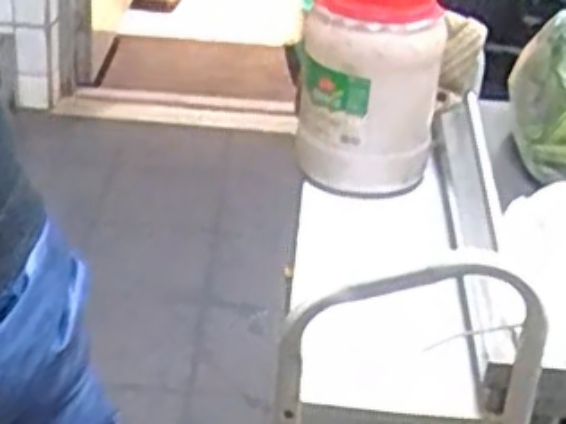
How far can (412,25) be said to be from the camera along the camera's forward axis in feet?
4.057

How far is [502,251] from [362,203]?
186 mm

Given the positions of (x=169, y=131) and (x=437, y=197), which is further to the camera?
(x=169, y=131)

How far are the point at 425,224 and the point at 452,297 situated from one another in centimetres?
31.1

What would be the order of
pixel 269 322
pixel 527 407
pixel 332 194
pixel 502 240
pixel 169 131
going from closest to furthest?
pixel 527 407, pixel 502 240, pixel 332 194, pixel 269 322, pixel 169 131

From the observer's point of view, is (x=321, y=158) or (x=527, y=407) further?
(x=321, y=158)

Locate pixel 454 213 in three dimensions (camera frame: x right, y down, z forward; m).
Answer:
(0.213, 0.002, 1.297)

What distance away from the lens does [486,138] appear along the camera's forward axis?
1383mm

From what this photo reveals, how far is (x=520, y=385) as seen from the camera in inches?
37.76

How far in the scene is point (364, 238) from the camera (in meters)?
1.261

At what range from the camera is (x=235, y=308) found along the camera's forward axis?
2.265 m

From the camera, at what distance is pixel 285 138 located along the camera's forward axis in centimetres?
272.1

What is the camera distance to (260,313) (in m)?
2.204

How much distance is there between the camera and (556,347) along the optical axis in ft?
3.252

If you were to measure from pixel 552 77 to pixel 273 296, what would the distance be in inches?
44.17

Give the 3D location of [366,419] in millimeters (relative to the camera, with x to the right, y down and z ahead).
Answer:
(83, 207, 1036)

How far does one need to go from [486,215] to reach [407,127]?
0.156 meters

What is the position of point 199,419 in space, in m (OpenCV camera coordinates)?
(-0.162, 0.405, 2.032)

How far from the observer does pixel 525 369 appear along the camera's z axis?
95.1 centimetres

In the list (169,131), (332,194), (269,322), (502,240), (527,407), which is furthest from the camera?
(169,131)

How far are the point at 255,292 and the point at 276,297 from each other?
87mm

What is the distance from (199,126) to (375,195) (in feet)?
5.425

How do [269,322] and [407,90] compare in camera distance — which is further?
[269,322]
